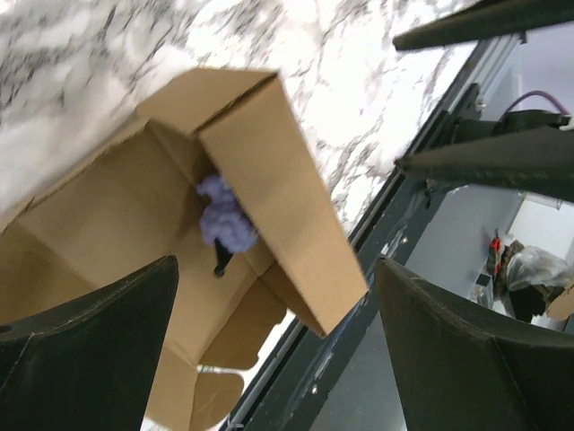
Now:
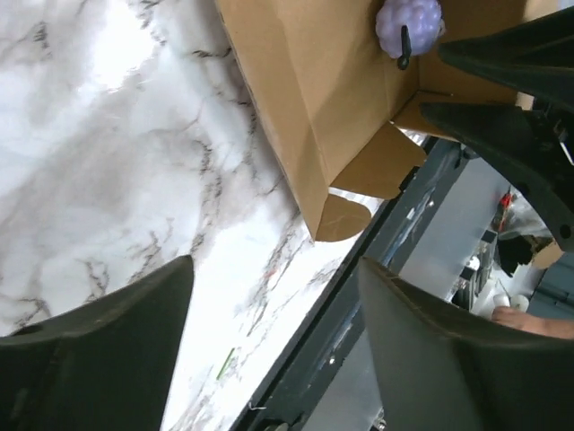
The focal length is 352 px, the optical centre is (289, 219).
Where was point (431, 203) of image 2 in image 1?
[405, 240]
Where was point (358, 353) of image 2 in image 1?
[345, 388]
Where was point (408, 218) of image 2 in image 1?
[382, 253]
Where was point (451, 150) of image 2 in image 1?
[419, 191]
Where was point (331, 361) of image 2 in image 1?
[313, 390]
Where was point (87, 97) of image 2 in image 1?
[89, 139]
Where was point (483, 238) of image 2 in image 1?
[478, 281]
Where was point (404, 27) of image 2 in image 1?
moved
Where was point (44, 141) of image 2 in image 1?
[57, 167]
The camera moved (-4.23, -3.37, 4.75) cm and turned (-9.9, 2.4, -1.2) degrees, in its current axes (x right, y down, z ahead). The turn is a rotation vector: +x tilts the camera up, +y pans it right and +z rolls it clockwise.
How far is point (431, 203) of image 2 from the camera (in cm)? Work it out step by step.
Same point in image 1: (405, 240)
Lens distortion: small
With the camera's turn undone = (405, 240) rotated by (9.9, -2.4, 1.2) degrees = (389, 181)
Disparity in x = 389 − 431 = -42 px
Pixels from centre = 389 − 289 = 100 px
Depth = (focal length × move right − pixels from centre × move ahead) / disparity = (352 × (-4.23) − 100 × 4.75) / (-42) = (-1488.96 − 475) / (-42) = -1963.96 / (-42) = 46.8 cm
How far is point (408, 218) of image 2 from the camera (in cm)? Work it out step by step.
Same point in image 1: (382, 253)
Lens distortion: small
With the camera's turn undone = (382, 253) rotated by (9.9, -2.4, 1.2) degrees = (366, 194)
Disparity in x = 366 − 408 = -42 px
Pixels from centre = 366 − 289 = 77 px
Depth = (focal length × move right − pixels from centre × move ahead) / disparity = (352 × (-4.23) − 77 × 4.75) / (-42) = (-1488.96 − 365.75) / (-42) = -1854.71 / (-42) = 44.2 cm
